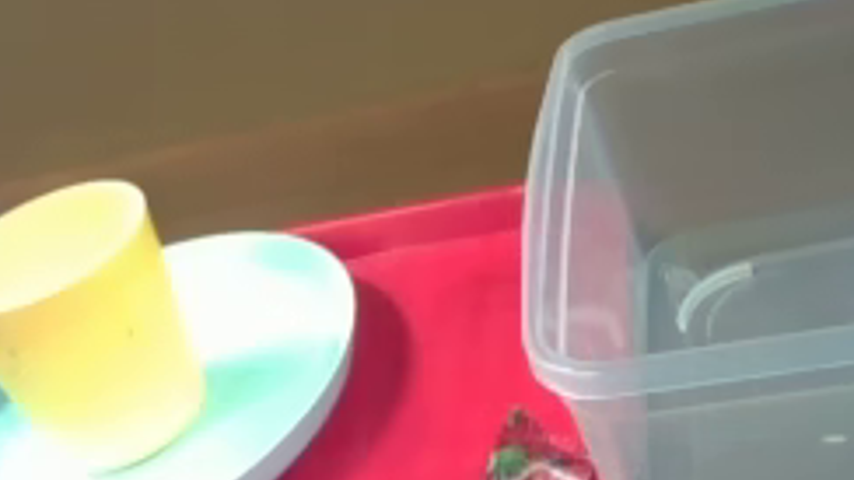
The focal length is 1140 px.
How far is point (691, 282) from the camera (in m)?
0.41
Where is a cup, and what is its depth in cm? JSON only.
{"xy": [50, 292], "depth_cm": 36.3}
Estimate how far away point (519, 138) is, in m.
0.56
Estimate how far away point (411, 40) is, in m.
0.64
